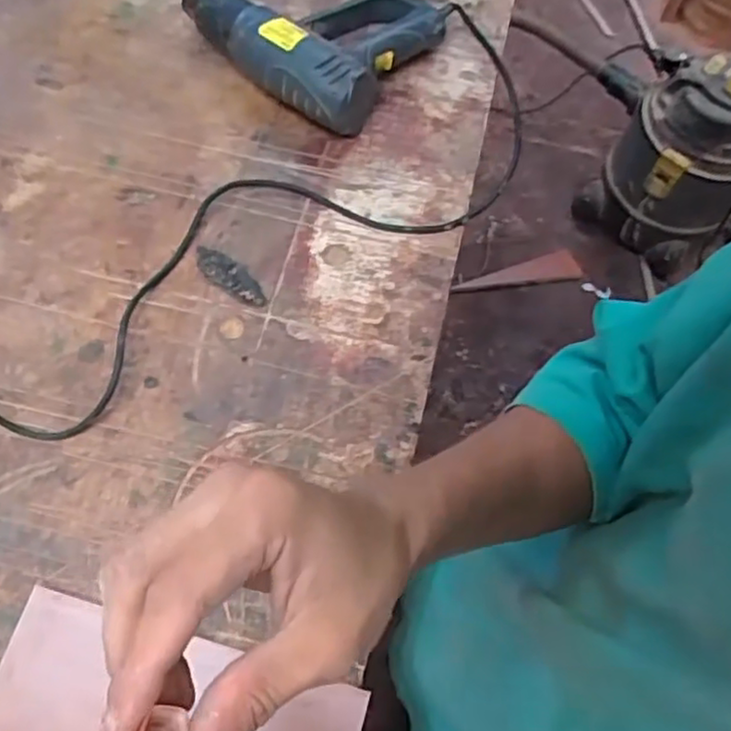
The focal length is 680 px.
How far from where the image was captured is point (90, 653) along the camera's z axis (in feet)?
1.669

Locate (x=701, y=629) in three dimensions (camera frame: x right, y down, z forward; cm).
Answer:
(12.5, 9.9, 25.8)

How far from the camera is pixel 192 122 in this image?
0.772 meters

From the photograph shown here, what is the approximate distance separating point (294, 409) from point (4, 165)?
41.7cm

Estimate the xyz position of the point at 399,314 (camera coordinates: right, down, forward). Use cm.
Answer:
(3.3, -5.1, 69.0)

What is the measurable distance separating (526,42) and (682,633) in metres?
1.767

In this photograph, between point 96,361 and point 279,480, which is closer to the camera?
point 279,480

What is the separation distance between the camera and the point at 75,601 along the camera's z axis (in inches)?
21.16

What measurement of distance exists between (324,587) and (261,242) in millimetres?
538

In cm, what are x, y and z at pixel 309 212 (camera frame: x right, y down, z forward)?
(-6.0, -16.3, 73.1)

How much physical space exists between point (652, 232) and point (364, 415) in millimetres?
1154

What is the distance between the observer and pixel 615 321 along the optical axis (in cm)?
40.1

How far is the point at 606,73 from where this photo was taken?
1.497 meters

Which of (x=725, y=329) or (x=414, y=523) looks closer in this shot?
(x=414, y=523)

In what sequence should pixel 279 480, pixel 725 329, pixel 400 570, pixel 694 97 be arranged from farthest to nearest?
pixel 694 97
pixel 725 329
pixel 400 570
pixel 279 480

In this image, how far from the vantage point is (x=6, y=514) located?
584 mm

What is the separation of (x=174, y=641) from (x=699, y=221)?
154.1 centimetres

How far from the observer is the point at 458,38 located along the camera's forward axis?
83.0 cm

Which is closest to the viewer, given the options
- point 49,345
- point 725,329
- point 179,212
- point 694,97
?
point 725,329

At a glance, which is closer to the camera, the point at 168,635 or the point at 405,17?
the point at 168,635

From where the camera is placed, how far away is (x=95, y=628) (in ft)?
1.707

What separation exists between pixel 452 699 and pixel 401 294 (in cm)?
38.1

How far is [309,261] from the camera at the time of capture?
2.322 ft
